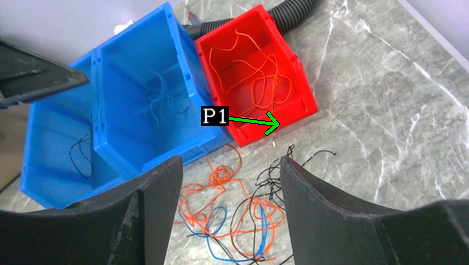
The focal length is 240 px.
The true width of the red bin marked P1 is 121 mm.
